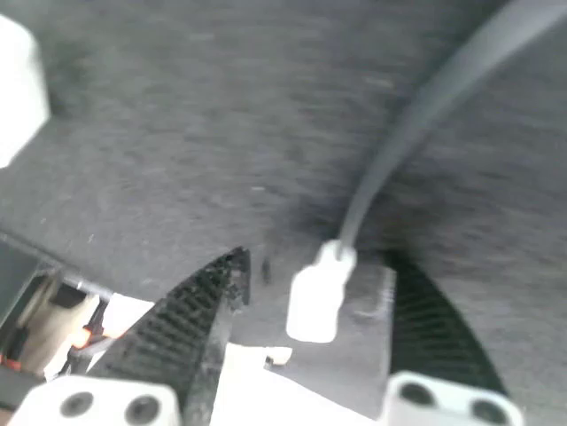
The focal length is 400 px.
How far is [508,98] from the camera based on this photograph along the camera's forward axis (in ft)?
0.217

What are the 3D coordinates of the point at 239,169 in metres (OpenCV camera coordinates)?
(-0.010, -0.010, 0.103)

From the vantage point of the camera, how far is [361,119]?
0.078 metres

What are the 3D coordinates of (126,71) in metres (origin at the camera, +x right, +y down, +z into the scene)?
(-0.032, -0.029, 0.086)

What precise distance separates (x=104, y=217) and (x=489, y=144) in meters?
0.132

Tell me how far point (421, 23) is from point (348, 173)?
0.125 feet

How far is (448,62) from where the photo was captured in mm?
64

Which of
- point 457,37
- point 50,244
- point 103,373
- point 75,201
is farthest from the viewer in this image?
point 50,244

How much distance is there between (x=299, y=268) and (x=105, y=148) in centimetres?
7.3

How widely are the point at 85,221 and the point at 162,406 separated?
0.352 ft

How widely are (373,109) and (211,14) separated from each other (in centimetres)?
3.3

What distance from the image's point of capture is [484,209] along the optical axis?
90mm

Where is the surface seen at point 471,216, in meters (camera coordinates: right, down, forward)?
(0.044, 0.002, 0.093)

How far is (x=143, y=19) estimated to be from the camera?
74 mm

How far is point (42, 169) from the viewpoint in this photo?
13.6cm

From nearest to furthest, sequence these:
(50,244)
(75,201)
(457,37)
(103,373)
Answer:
(457,37) → (103,373) → (75,201) → (50,244)

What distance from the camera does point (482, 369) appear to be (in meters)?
0.083

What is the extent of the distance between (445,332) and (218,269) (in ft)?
0.209

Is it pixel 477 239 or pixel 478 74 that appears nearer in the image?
pixel 478 74

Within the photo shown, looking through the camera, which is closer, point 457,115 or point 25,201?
point 457,115

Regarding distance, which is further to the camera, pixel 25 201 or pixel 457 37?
pixel 25 201

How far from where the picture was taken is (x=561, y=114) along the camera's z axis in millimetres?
65

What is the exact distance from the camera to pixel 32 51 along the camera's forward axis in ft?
0.293
